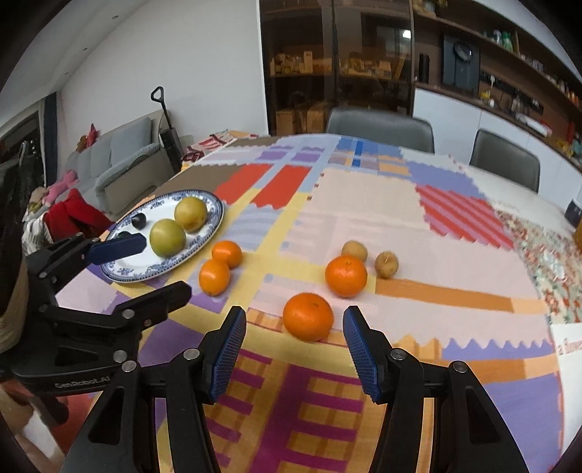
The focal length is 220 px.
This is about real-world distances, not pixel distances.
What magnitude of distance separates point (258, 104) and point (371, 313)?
172.1 cm

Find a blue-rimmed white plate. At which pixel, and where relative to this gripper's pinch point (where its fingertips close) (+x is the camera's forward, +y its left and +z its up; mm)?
[127,273], offset (97, 213, 8)

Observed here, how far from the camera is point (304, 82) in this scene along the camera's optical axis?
1093mm

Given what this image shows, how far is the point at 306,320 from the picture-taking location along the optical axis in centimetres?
16.1

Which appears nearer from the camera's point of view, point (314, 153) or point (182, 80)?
point (314, 153)

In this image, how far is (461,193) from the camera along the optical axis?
1.218 ft

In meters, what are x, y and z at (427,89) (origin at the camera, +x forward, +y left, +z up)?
(0.735, -0.650, 0.790)

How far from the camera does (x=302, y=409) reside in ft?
0.444

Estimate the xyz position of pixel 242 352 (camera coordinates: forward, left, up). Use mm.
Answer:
(173, 45, -85)

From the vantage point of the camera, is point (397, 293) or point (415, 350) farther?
point (397, 293)

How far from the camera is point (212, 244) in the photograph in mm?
277

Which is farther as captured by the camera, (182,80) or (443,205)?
(182,80)

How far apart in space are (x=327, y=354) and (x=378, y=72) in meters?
1.383

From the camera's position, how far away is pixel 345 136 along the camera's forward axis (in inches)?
25.64

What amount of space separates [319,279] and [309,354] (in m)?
0.081

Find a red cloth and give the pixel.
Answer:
[78, 215]

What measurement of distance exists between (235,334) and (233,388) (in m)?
0.091

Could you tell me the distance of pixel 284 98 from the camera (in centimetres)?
118.2

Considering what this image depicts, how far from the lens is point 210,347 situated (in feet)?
0.259
